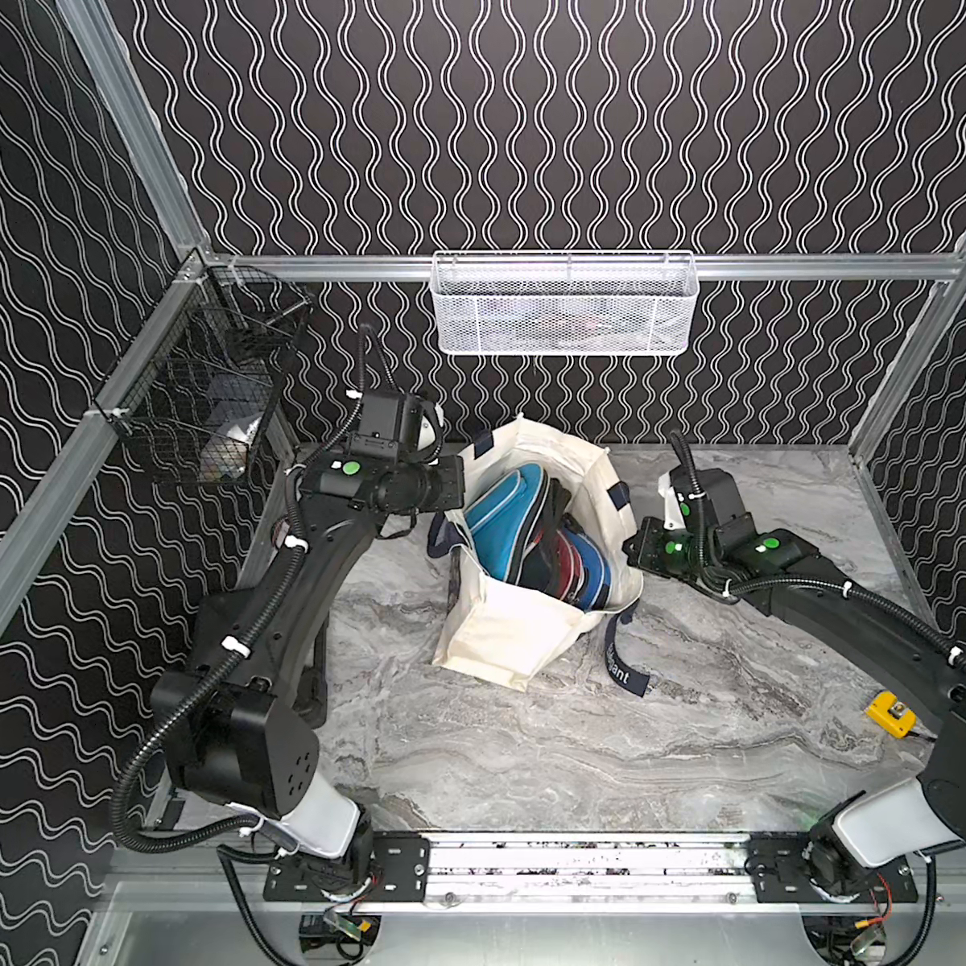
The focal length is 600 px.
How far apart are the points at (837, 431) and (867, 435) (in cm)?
5.5
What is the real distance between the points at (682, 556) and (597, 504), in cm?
21.5
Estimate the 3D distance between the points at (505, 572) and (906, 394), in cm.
85.9
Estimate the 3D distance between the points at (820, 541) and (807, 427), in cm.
27.3
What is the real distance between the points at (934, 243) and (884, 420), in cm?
34.7
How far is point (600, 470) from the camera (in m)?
0.898
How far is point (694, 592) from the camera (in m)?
0.697
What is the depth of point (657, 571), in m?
0.754
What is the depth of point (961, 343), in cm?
99.4
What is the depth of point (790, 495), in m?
1.162
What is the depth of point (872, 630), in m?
0.510
